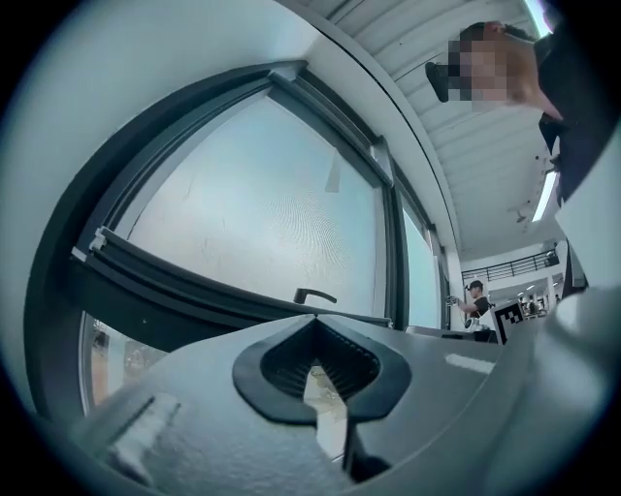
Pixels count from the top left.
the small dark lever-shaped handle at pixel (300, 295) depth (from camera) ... 32.5 centimetres
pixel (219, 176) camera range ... 29.3 centimetres
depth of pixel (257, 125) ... 39.2 centimetres
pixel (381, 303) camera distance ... 51.1 centimetres
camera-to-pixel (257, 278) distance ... 29.8 centimetres
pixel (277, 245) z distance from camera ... 34.6 centimetres
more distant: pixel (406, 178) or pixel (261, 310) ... Pixel (406, 178)
